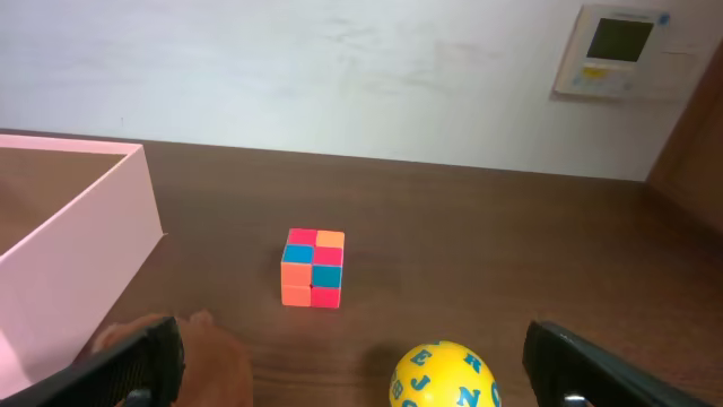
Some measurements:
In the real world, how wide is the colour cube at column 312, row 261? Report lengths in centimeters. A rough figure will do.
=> 5 centimetres
